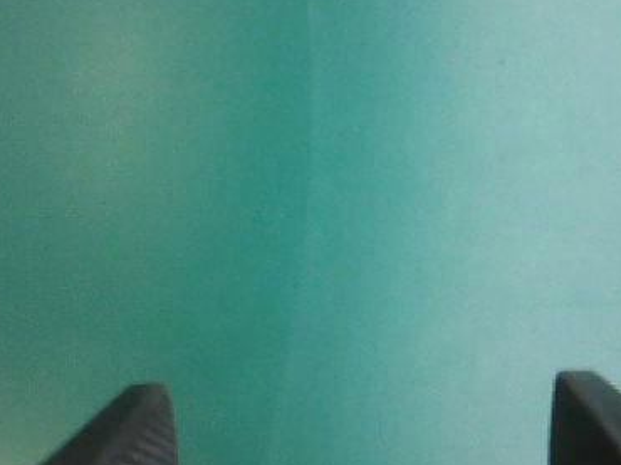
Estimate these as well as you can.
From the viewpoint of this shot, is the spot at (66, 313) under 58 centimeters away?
yes
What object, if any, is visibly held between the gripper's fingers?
No object is visibly held.
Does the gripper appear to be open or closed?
It appears open.
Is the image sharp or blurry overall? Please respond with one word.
Blurry
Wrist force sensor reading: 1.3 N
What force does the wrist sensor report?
1.3 N
